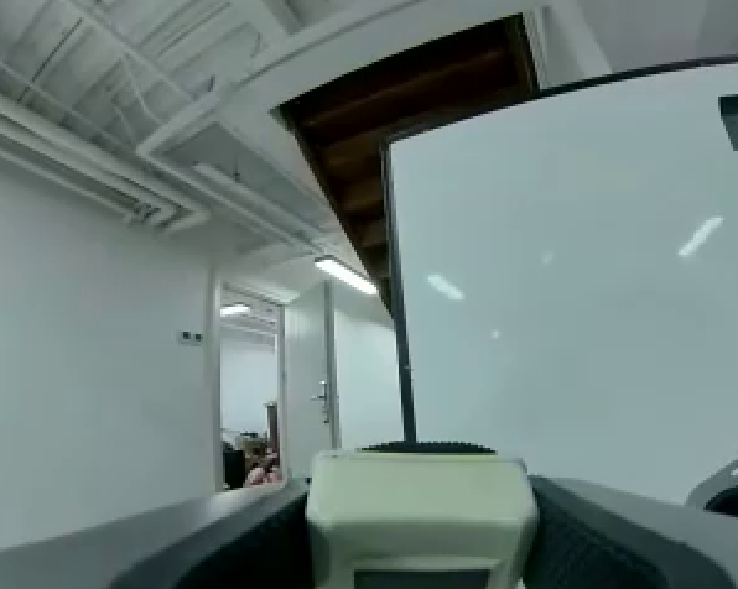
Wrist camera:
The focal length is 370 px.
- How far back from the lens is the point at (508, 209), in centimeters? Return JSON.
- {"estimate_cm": 57.5}
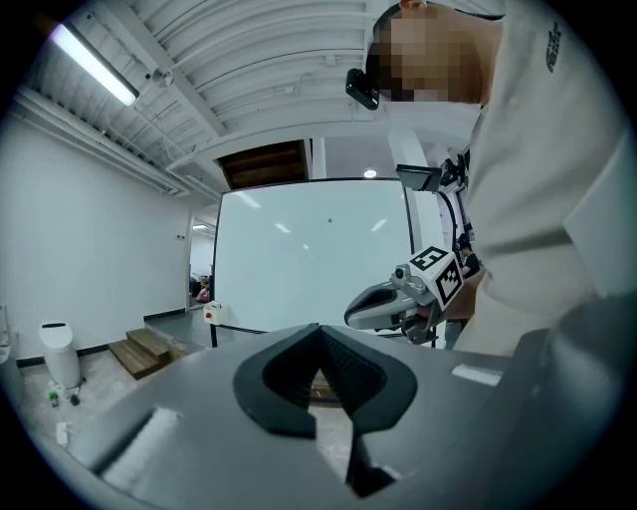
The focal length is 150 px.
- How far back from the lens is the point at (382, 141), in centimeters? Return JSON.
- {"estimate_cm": 173.6}
